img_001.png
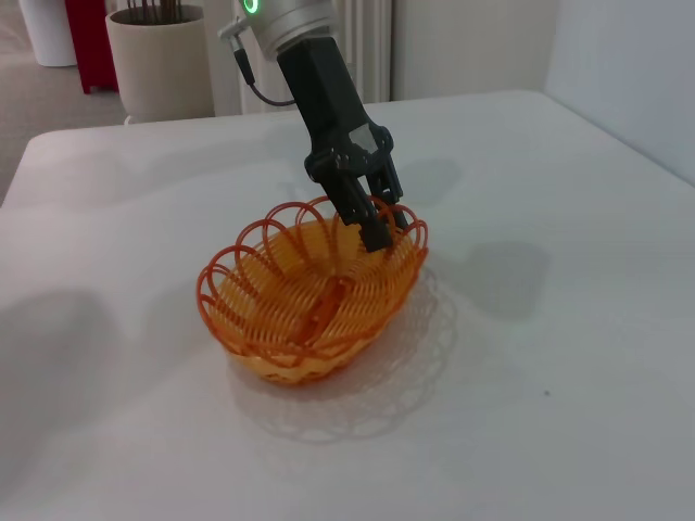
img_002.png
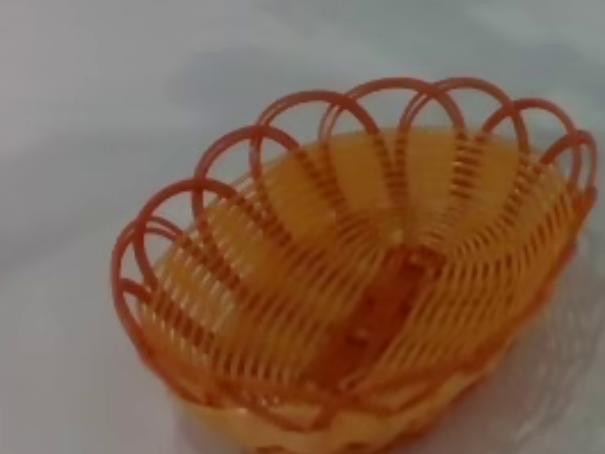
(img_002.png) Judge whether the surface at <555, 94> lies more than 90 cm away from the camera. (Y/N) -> N
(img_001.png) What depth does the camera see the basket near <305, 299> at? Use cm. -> Approx. 43.1 cm
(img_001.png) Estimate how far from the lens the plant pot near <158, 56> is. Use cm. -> Approx. 179.1 cm
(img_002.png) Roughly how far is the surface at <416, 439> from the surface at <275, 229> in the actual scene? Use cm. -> Approx. 9.3 cm
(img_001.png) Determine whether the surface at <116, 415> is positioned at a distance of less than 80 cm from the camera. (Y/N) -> Y
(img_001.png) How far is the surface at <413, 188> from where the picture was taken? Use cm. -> Approx. 58.0 cm
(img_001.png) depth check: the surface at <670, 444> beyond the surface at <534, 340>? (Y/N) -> N
